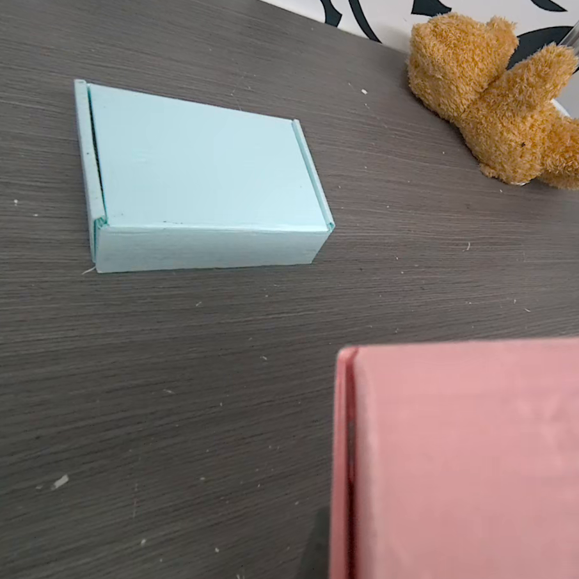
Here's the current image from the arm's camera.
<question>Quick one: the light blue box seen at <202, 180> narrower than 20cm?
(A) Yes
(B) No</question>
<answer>(A)</answer>
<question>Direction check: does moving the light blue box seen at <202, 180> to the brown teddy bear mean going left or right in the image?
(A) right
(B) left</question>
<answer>(A)</answer>
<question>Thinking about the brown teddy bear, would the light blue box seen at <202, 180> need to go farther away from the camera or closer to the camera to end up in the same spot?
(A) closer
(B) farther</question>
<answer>(B)</answer>
